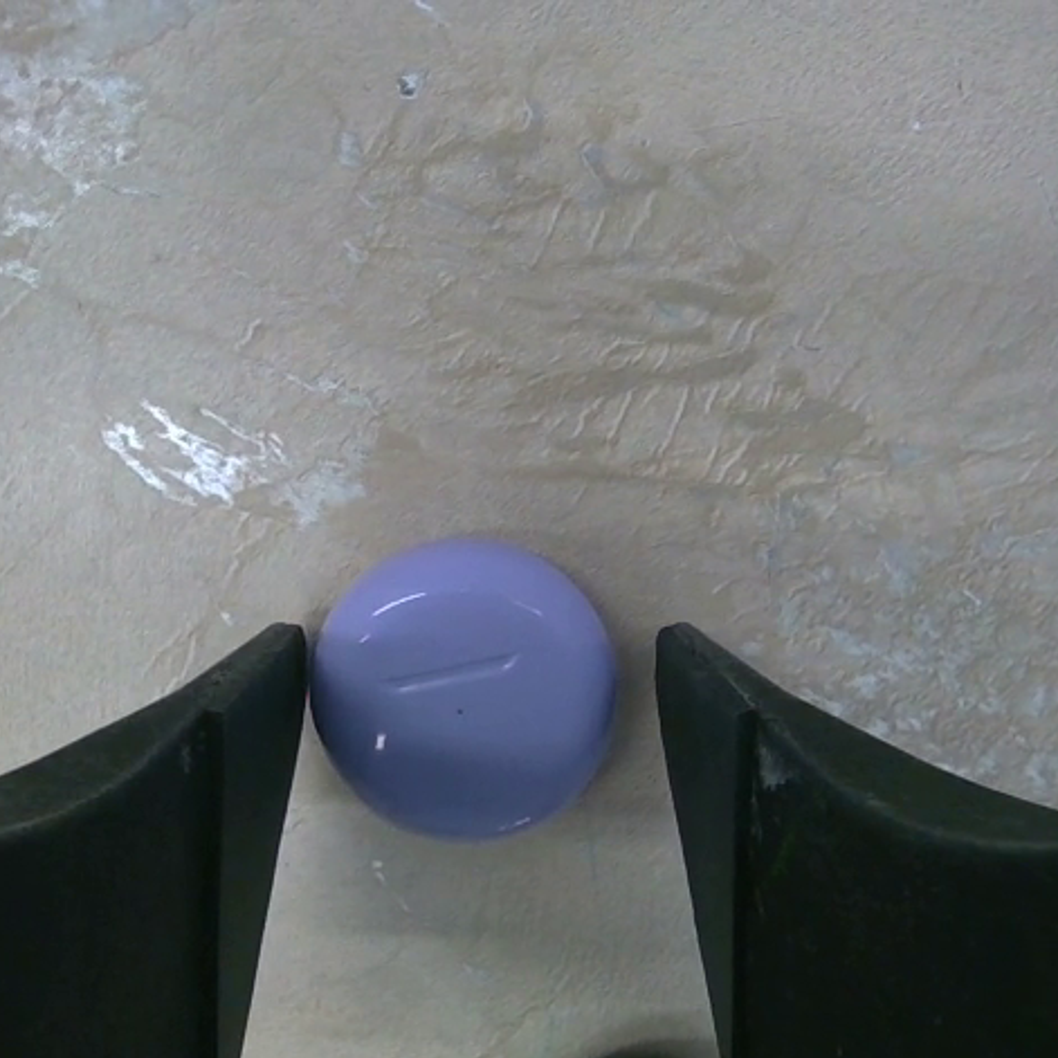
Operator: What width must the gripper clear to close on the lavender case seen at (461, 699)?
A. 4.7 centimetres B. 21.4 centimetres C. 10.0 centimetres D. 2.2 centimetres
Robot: A.
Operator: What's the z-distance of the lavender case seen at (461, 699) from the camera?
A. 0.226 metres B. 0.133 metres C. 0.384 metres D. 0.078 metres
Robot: B.
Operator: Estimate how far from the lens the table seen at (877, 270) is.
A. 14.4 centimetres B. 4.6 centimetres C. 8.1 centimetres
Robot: A.
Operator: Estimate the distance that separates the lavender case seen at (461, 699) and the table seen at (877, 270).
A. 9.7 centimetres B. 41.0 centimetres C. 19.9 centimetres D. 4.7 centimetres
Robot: A.
